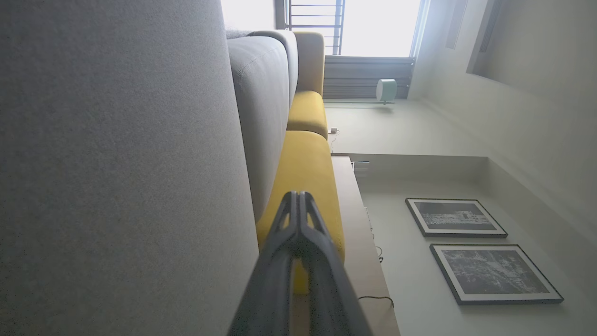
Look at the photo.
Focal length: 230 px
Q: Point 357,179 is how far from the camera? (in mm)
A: Approximately 2168 millimeters.
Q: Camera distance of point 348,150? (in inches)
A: Maybe 83.0 inches.
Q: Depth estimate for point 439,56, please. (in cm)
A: Maybe 309.6 centimeters.
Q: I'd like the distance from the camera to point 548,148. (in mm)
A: 1670 millimeters or so.
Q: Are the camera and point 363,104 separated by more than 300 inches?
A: Nope.
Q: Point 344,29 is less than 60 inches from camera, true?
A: Nope.
